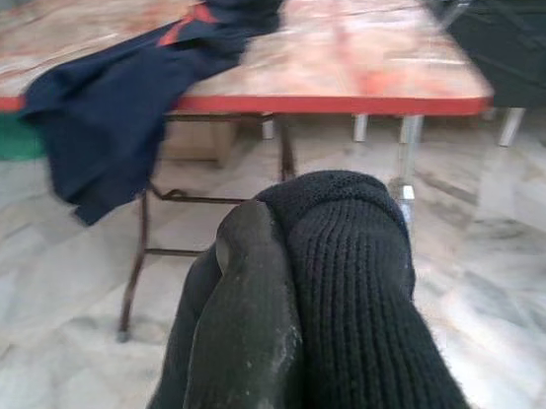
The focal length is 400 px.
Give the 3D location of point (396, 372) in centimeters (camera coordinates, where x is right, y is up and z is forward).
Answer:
(2.2, -2.9, 7.0)

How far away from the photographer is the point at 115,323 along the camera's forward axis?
1037 millimetres

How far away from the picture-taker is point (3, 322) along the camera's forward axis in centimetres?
105.2

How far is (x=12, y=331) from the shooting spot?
40.56 inches

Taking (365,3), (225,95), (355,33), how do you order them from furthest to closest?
(365,3)
(355,33)
(225,95)

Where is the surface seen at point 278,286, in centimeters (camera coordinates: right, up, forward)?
(0.1, -1.4, 6.6)

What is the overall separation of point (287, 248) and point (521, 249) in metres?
1.36

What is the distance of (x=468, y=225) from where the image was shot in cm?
130.5

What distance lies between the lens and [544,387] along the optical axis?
0.88 metres

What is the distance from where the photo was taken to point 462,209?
4.499ft

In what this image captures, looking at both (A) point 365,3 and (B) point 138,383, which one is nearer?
(A) point 365,3

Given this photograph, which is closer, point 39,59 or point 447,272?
point 39,59

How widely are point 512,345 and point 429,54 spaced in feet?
2.69

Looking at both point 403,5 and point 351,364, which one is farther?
point 403,5

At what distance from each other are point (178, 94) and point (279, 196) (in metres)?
0.33

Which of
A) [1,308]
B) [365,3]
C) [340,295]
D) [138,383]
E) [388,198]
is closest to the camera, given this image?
[340,295]

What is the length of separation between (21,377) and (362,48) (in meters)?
1.04

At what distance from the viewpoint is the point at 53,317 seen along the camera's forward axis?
1.06 meters

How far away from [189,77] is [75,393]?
2.727 ft

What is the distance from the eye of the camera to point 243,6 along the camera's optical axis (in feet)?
1.79

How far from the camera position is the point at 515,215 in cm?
133.5

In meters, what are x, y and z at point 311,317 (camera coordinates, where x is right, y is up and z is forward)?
(0.006, -0.019, 0.065)

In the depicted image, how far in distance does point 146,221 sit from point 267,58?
0.70 metres
